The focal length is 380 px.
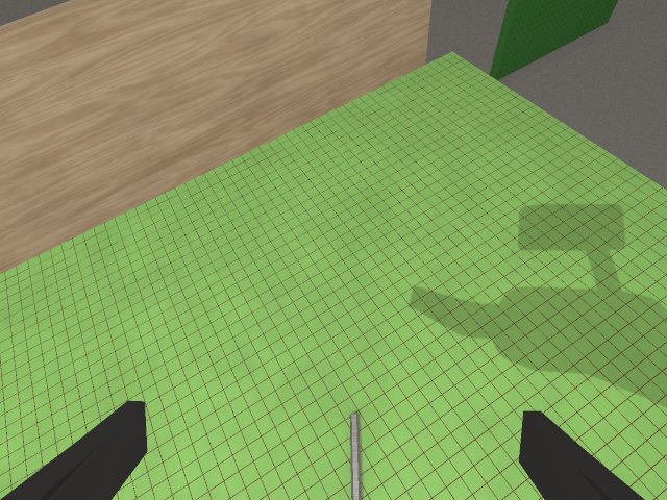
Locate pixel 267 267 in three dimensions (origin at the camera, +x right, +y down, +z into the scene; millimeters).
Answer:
(-77, 20, 442)

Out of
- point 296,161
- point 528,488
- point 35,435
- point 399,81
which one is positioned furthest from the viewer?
point 399,81

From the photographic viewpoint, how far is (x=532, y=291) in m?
0.390

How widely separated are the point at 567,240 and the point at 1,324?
0.650 metres

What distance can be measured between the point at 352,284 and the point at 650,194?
358 millimetres

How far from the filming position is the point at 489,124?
1.716 ft

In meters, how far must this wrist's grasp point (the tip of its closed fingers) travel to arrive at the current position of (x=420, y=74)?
0.604

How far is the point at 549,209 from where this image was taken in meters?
0.439

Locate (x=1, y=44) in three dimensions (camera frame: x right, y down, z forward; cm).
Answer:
(-33.7, -20.9, 38.6)

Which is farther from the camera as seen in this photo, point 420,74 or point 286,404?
point 420,74

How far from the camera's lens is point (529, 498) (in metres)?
0.301

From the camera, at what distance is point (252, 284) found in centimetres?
43.1

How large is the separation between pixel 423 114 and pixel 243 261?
13.08 inches

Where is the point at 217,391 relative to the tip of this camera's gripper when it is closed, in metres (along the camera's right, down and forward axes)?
(-0.114, 0.086, 0.263)

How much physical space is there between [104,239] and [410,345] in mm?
404

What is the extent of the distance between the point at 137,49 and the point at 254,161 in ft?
0.615

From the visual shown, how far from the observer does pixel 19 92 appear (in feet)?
1.381

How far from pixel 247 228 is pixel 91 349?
215mm

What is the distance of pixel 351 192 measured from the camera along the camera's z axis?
48.7 centimetres

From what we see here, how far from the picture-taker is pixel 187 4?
1.461ft

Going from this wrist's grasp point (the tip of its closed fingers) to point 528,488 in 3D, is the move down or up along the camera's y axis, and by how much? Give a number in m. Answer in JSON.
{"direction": "down", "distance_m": 0.138}

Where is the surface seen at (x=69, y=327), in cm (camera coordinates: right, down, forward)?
(-29.8, 8.8, 42.9)

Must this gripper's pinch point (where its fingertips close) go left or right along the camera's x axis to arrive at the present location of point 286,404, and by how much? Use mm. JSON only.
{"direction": "left", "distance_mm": 45}

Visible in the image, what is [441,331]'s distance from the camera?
0.379 m

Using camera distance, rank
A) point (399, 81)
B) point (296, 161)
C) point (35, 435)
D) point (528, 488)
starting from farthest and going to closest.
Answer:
1. point (399, 81)
2. point (296, 161)
3. point (35, 435)
4. point (528, 488)

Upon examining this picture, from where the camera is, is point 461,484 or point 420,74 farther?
point 420,74

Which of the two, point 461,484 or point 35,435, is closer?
point 461,484
